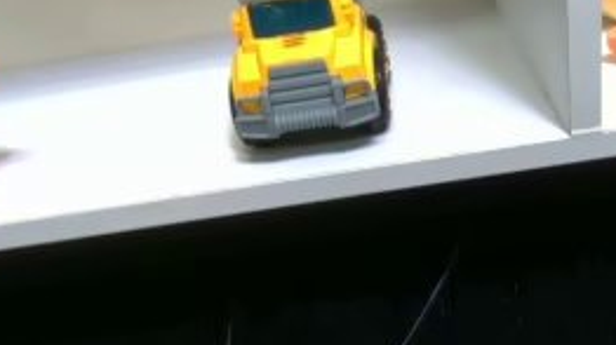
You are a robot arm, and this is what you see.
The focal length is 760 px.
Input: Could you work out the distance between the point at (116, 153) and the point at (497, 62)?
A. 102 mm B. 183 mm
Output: B
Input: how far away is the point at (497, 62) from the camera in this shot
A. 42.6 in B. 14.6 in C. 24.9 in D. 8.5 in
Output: B
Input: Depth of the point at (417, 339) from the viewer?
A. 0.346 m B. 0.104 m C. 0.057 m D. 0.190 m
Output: A
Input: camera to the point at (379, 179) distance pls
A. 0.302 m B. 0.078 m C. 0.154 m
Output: A
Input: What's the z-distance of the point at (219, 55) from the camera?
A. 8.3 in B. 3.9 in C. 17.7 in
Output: C
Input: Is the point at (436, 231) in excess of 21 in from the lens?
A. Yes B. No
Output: B
